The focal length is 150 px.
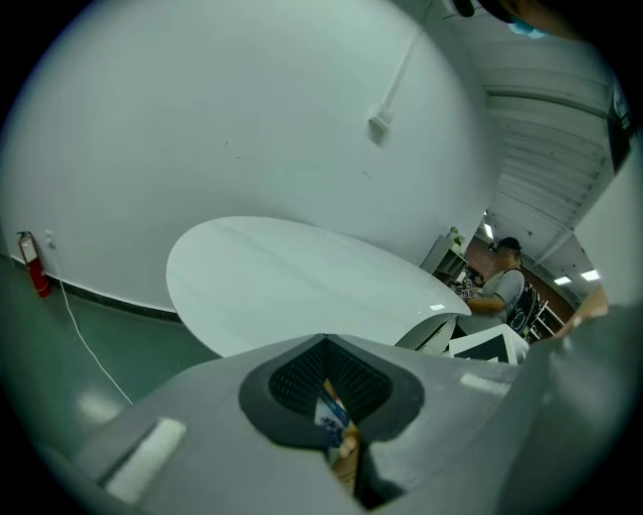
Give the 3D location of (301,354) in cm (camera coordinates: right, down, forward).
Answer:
(-1.1, 5.3, 7.7)

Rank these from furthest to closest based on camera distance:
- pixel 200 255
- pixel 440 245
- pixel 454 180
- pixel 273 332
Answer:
1. pixel 440 245
2. pixel 454 180
3. pixel 200 255
4. pixel 273 332

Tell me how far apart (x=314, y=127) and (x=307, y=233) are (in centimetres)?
40.8

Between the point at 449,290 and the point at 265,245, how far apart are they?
0.965 m

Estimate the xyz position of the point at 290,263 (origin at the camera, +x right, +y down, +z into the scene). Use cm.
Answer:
(-6.6, 0.6, 32.1)

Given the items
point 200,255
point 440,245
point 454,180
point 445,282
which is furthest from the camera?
point 445,282

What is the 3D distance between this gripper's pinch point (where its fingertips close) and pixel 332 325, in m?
0.112

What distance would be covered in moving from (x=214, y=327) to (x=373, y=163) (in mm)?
775

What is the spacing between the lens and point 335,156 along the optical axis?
1.768 ft

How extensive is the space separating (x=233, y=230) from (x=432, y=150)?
1065 mm

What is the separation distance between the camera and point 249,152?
1.432 feet

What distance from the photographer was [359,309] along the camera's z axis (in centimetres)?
27.2

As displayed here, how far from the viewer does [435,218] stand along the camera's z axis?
94.5 centimetres

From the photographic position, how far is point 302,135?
1.514 feet

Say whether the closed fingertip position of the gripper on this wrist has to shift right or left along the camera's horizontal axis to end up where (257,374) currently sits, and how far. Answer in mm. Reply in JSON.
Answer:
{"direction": "left", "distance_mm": 36}

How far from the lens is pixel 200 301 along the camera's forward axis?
6.10 inches

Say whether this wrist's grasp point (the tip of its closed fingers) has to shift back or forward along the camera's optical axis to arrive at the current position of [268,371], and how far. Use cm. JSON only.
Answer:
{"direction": "back", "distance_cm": 5.3}

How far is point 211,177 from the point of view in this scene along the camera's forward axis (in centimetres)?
42.9

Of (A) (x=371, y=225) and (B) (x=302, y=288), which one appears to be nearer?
(B) (x=302, y=288)

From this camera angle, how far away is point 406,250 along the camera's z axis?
1.004 metres

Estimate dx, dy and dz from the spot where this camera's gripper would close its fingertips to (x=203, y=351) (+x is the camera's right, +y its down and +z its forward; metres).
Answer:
(-0.133, 0.044, 0.012)

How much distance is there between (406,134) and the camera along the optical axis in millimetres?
557

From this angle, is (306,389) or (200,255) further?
(200,255)

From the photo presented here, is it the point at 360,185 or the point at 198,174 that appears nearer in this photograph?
the point at 198,174

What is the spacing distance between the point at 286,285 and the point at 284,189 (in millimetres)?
443

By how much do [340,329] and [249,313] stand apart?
12.9cm

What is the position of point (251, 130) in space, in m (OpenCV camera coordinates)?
(-0.239, -0.446, 0.397)
